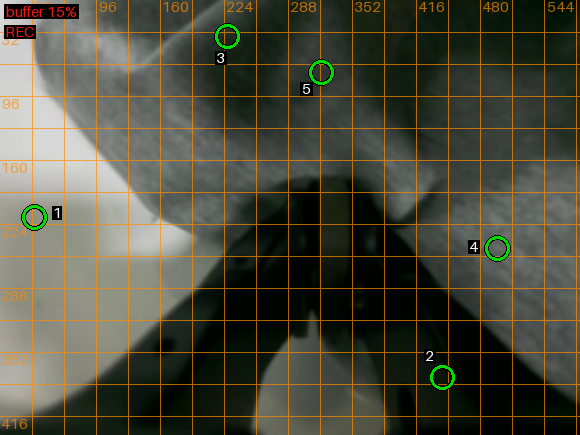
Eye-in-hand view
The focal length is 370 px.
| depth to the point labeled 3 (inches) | 4 |
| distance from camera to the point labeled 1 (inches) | 5 |
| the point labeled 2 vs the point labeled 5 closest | point labeled 2 |
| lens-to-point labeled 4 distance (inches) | 4 |
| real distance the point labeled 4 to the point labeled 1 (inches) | 6 |
